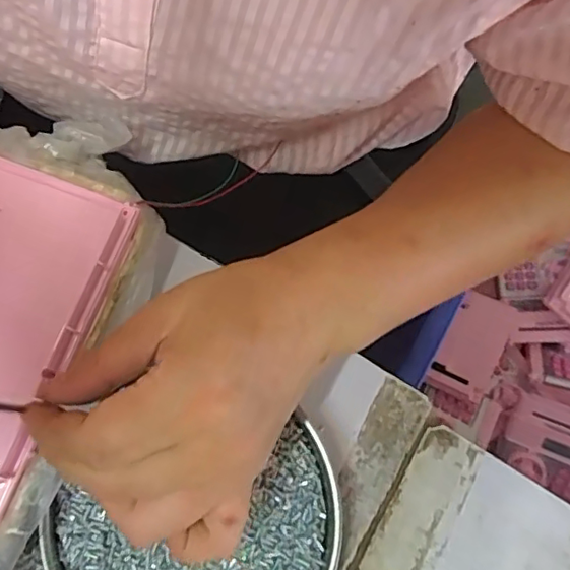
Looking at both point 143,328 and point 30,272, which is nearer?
point 143,328

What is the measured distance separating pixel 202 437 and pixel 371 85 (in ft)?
0.564

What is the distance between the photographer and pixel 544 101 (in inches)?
11.89

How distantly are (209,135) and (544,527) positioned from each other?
262mm

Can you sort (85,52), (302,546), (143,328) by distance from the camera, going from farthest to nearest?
(302,546)
(85,52)
(143,328)

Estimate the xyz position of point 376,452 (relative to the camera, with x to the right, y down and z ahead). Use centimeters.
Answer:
(4.3, 8.4, 32.1)

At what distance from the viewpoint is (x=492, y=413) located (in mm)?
899

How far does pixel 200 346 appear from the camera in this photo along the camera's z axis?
204 mm

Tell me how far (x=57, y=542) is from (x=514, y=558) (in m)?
0.215

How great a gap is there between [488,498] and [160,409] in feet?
0.619

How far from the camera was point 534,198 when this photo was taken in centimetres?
29.5

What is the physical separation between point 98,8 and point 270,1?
3.01 inches

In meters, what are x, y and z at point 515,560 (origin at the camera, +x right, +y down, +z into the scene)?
(0.103, 0.126, 0.310)

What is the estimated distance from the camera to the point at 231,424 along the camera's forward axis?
0.206 meters

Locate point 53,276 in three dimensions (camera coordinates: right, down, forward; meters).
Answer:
(-0.113, -0.004, 0.269)

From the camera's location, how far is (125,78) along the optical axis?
272 millimetres

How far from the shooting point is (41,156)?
0.997 feet

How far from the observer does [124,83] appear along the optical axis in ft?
0.909

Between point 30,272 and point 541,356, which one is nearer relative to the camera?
point 30,272

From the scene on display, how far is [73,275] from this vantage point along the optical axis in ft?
0.887

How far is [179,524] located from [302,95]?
0.633ft

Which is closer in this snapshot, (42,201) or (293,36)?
(293,36)

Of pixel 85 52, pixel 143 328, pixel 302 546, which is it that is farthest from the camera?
pixel 302 546
